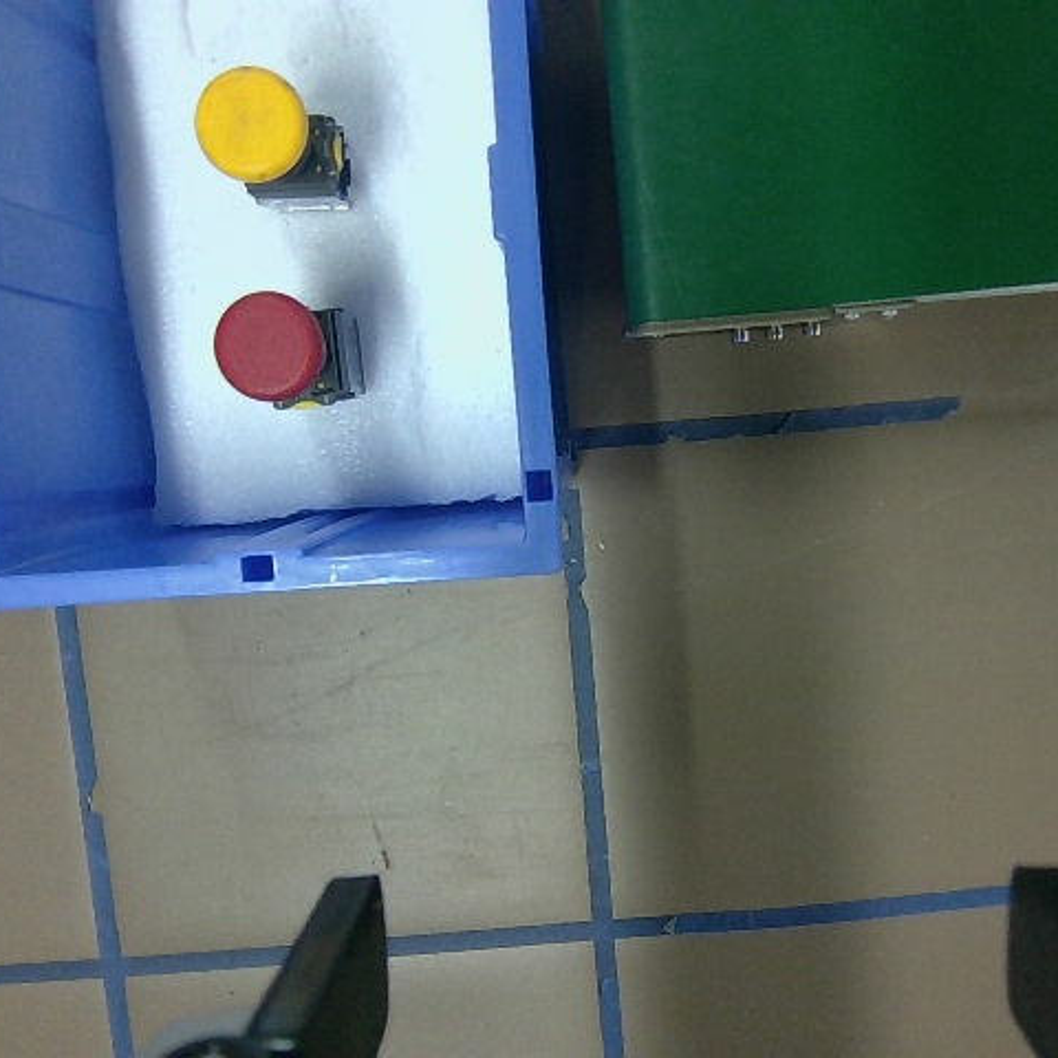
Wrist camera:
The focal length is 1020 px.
Question: Measuring distance in pixels from the image's bottom edge, which of the foam or the red button at (267, 342) is closer?
Answer: the red button

Question: To find the red button at (267, 342) in a copy of this photo rotated 180 degrees, should you look on the right or left?
Answer: right

